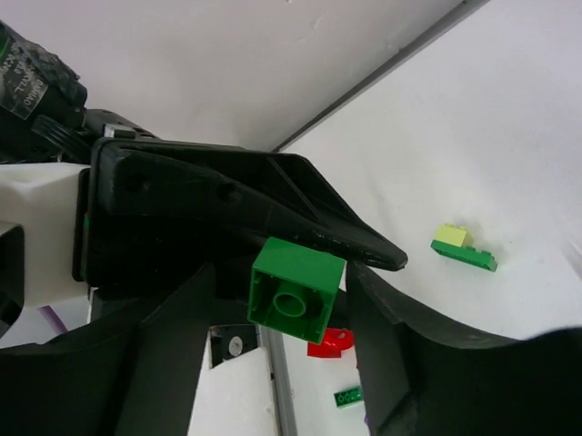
Filling the blank in 'the green lego at [296, 279] is to the ___ of the yellow-green lego at [453, 235]', which word makes it false, right or left? Format: JSON
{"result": "right"}
If the green lego at [296, 279] slid steadily leftward across the picture while the yellow-green lego at [453, 235] stayed put, would their side-to-side gap shrink at first? Format: JSON
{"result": "no"}
Scanning the photo bottom row first and moving up, which gets encountered earlier, the green brick at [348, 397] or the yellow-green lego at [453, 235]? Format: JSON
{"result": "the green brick"}
If the camera moved only as far as the yellow-green lego at [453, 235] is away, would it still fall short of the green lego at [296, 279]? Format: JSON
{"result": "no"}
